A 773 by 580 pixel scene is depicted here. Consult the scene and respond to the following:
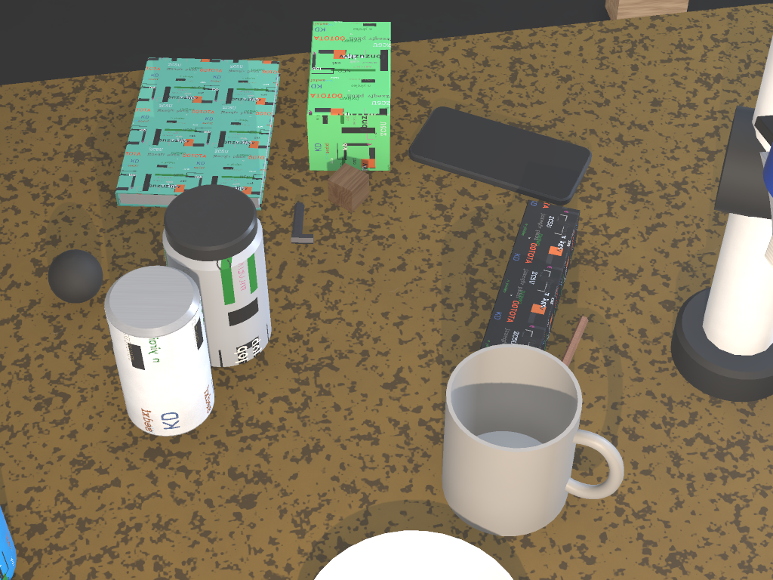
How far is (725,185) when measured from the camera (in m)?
0.963

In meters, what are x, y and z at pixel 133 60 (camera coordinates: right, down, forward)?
(-0.482, -0.437, 2.795)

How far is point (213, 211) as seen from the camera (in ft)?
3.441

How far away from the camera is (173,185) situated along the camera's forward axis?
4.058 ft

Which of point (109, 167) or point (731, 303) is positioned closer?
point (731, 303)

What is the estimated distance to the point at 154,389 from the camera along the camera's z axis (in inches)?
40.77

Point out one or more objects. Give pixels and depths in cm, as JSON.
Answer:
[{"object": "hex key", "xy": [299, 226], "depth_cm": 121.6}, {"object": "box", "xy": [534, 277], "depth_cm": 113.3}]

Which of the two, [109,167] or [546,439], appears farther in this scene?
[109,167]

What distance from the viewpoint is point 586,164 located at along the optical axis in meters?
1.266

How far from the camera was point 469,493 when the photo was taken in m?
1.004

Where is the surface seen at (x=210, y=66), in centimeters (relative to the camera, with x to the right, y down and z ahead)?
(-16.1, -20.5, 134.1)

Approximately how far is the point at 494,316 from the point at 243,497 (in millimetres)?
232

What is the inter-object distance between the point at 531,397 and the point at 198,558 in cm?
26.0

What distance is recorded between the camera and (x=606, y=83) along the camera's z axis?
134.8 centimetres

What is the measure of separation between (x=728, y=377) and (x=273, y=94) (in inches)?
19.20

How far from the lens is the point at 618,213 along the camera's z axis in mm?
1236

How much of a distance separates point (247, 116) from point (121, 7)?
5.609 feet

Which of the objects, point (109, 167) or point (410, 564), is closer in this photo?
point (410, 564)
